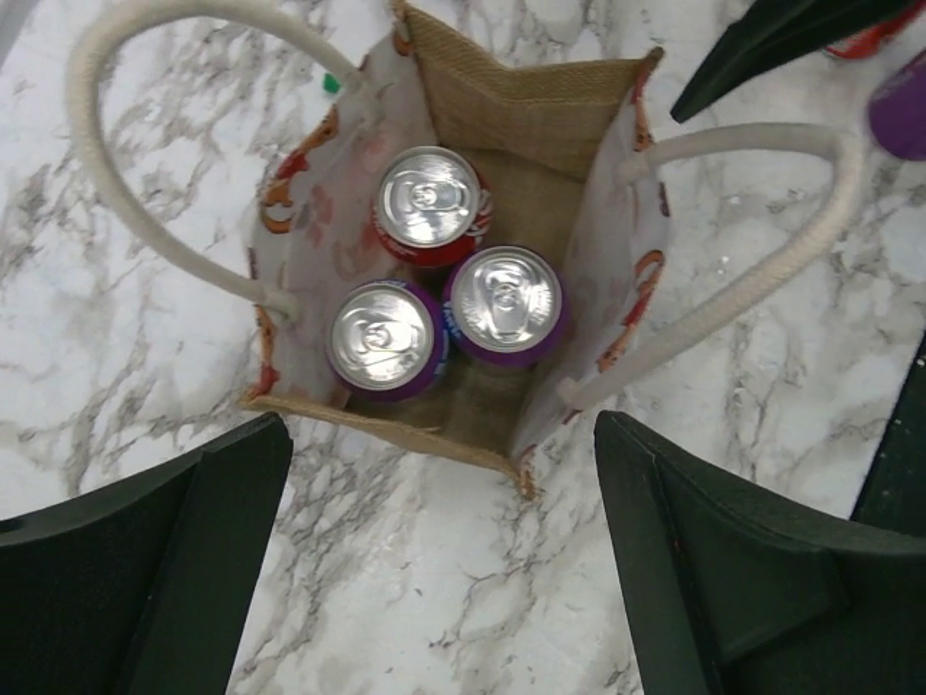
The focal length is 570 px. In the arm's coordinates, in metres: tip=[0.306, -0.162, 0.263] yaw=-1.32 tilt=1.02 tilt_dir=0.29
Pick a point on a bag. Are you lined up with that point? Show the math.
Bag: pixel (565, 151)
Where the gripper would land if lowered straight down: (480, 434)
Gap right in the picture ~ 0.055 m
Gap up in the picture ~ 0.167 m
Picture right, in the arm's axes = (cos(yaw), sin(yaw)) = (cos(-1.32), sin(-1.32)) = (0.248, -0.969)
Picture up, in the arm's axes = (-sin(yaw), cos(yaw)) = (0.969, 0.248)
Move = gap right * picture right + gap up * picture up = 0.055 * (0.248, -0.969) + 0.167 * (0.969, 0.248) = (0.175, -0.012) m
Target = tip + move = (0.306, -0.162) + (0.175, -0.012) = (0.481, -0.174) m
Length of the move = sqrt(0.175**2 + (-0.012)**2) = 0.175 m
Lined up (within 0.02 m)? 0.175 >= 0.02, so no
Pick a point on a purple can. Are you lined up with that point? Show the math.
Purple can: pixel (387, 336)
Where the gripper would land if lowered straight down: (480, 434)
Gap right in the picture ~ -0.041 m
Gap up in the picture ~ 0.048 m
Picture right, in the arm's axes = (cos(yaw), sin(yaw)) = (cos(-1.32), sin(-1.32)) = (0.248, -0.969)
Picture up, in the arm's axes = (-sin(yaw), cos(yaw)) = (0.969, 0.248)
Move = gap right * picture right + gap up * picture up = -0.041 * (0.248, -0.969) + 0.048 * (0.969, 0.248) = (0.036, 0.052) m
Target = tip + move = (0.306, -0.162) + (0.036, 0.052) = (0.342, -0.110) m
Length of the move = sqrt(0.036**2 + 0.052**2) = 0.063 m
Lined up (within 0.02 m)? 0.063 >= 0.02, so no
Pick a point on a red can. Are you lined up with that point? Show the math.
Red can: pixel (431, 203)
Where the gripper would land if lowered straight down: (480, 434)
Gap right in the picture ~ -0.019 m
Gap up in the picture ~ 0.115 m
Picture right, in the arm's axes = (cos(yaw), sin(yaw)) = (cos(-1.32), sin(-1.32)) = (0.248, -0.969)
Picture up, in the arm's axes = (-sin(yaw), cos(yaw)) = (0.969, 0.248)
Move = gap right * picture right + gap up * picture up = -0.019 * (0.248, -0.969) + 0.115 * (0.969, 0.248) = (0.107, 0.047) m
Target = tip + move = (0.306, -0.162) + (0.107, 0.047) = (0.413, -0.115) m
Length of the move = sqrt(0.107**2 + 0.047**2) = 0.117 m
Lined up (within 0.02 m)? 0.117 >= 0.02, so no
